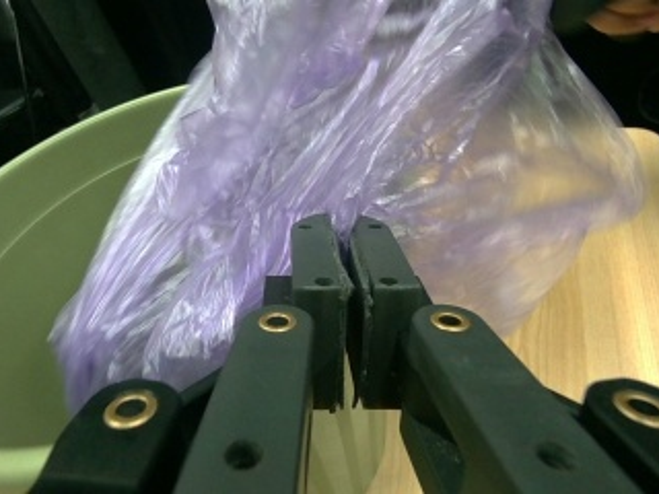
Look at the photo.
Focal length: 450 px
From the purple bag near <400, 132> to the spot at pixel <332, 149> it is 0.02 m.
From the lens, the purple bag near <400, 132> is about 0.14 m away.
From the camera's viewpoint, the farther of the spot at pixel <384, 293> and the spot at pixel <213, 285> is the spot at pixel <213, 285>.
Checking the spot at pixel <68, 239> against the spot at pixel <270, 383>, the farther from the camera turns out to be the spot at pixel <68, 239>.
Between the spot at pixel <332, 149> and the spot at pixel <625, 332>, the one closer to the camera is the spot at pixel <332, 149>.
